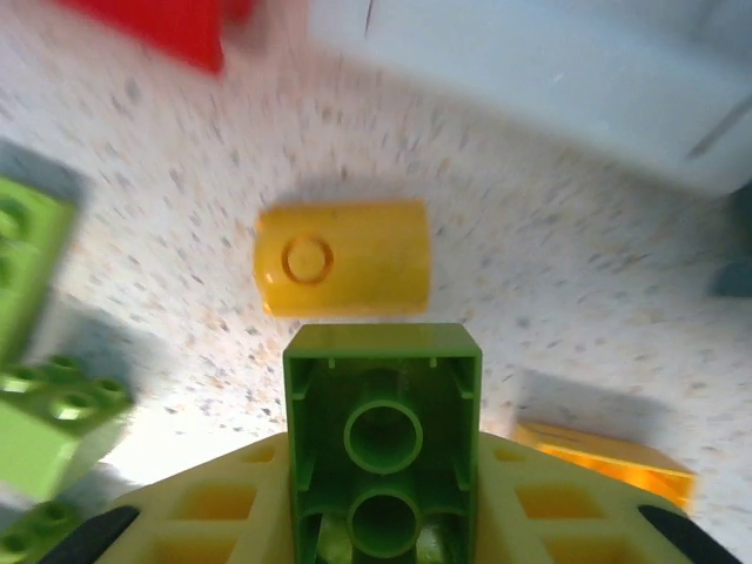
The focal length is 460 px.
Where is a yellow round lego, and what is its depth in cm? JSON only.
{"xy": [343, 257], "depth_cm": 11.9}
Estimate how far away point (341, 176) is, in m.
0.147
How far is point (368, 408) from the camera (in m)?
0.071
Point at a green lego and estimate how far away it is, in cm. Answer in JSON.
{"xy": [382, 411], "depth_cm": 7.9}
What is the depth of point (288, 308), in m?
0.124
